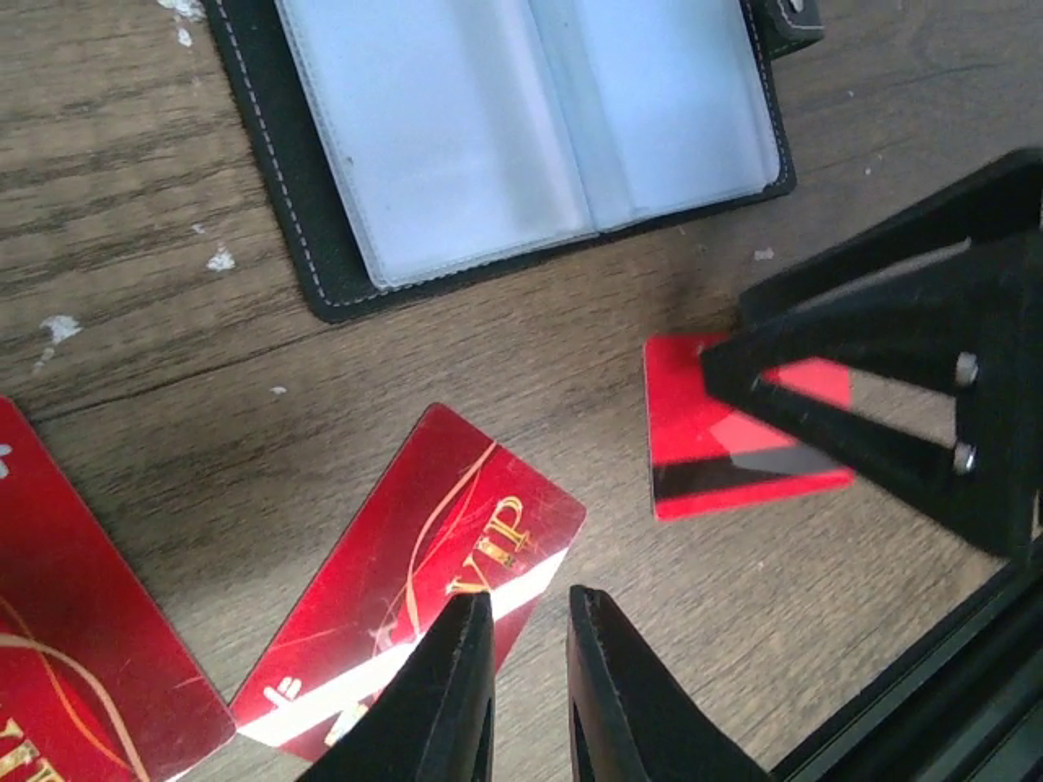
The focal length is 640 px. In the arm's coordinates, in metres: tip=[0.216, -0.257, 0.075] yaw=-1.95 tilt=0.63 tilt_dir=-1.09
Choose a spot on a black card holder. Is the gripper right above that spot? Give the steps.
Black card holder: pixel (338, 289)
Spot straight below the gripper: (412, 547)
Error right in the image ≈ -0.018 m
Error up in the image ≈ 0.062 m
Image right, in the arm's axes = (cos(yaw), sin(yaw)) = (cos(-1.95), sin(-1.95)) = (-0.370, -0.929)
Image up, in the arm's axes = (-sin(yaw), cos(yaw)) = (0.929, -0.370)
Move = error right × image right + error up × image up = -0.018 × (-0.370, -0.929) + 0.062 × (0.929, -0.370) = (0.064, -0.006) m
Target = tip + move = (0.216, -0.257) + (0.064, -0.006) = (0.280, -0.263) m
Distance to move = √(0.064² + (-0.006)²) = 0.064 m
Lined up (within 0.02 m)? 0.064 ≥ 0.02, so no
